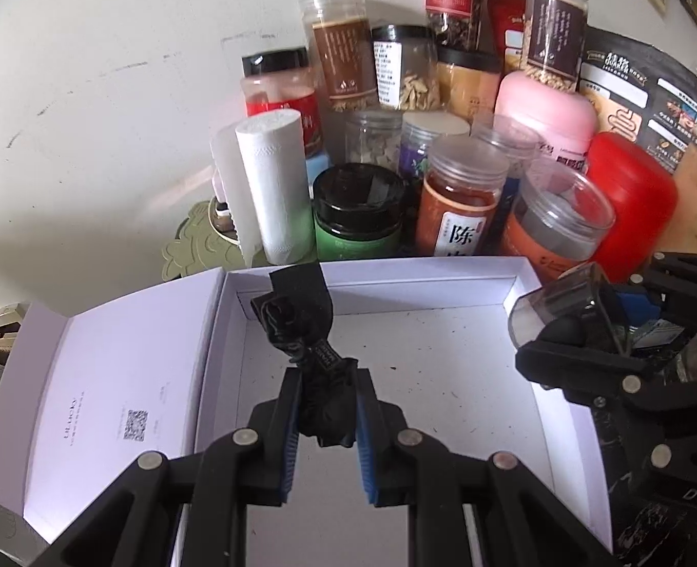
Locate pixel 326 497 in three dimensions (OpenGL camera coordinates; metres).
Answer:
(-0.011, -0.129, -0.159)

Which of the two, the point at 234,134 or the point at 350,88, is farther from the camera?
the point at 350,88

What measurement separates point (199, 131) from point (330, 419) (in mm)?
321

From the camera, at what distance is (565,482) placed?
0.455 feet

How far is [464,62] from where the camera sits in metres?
0.228

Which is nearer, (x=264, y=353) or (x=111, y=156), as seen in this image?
(x=264, y=353)

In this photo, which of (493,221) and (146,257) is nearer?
(493,221)

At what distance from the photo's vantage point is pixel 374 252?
0.789 feet

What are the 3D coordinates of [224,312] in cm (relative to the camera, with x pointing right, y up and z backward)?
(-8.1, -1.9, -19.4)

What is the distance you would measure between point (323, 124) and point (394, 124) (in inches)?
2.84

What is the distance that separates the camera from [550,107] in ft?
0.655

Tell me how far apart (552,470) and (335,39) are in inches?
14.70

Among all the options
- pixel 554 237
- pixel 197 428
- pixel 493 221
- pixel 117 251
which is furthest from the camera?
pixel 117 251

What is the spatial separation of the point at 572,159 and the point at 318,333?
0.272m

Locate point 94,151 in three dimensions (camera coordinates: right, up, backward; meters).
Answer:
(-0.293, 0.158, -0.255)

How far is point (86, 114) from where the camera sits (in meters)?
0.219

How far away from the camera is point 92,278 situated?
0.379 metres

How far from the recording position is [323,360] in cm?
12.5

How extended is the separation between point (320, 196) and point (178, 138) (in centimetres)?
20.1

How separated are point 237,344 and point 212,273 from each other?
0.054 meters

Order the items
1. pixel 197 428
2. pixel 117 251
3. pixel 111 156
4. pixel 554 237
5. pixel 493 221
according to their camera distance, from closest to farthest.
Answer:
pixel 197 428, pixel 554 237, pixel 493 221, pixel 111 156, pixel 117 251

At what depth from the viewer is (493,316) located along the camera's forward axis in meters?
0.243

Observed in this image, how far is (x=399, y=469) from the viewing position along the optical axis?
0.070m
